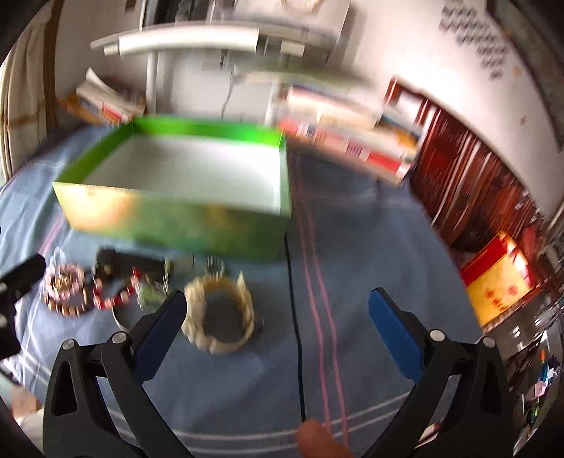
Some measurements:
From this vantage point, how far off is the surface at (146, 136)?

Looks like 12.0 inches.

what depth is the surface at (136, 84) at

17.5 inches or so.

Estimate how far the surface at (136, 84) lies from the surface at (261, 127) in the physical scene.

They're about 20.1 inches apart.

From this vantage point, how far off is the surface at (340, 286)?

About 8.9 inches from the camera.

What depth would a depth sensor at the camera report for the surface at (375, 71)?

18.4 inches.

